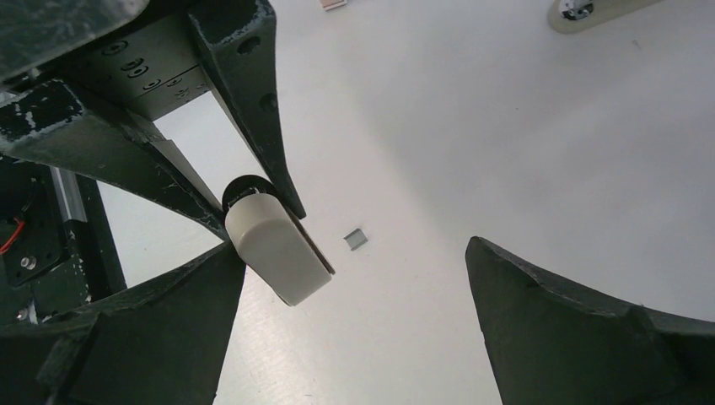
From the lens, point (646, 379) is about 0.058 m away.
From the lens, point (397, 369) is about 0.291 m away.
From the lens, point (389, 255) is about 0.314 m away.
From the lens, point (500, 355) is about 0.114 m away.
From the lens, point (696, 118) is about 0.288 m away.
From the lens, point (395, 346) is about 0.295 m away.
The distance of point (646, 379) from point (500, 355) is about 0.060 m.
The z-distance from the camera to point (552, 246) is 0.288 m.
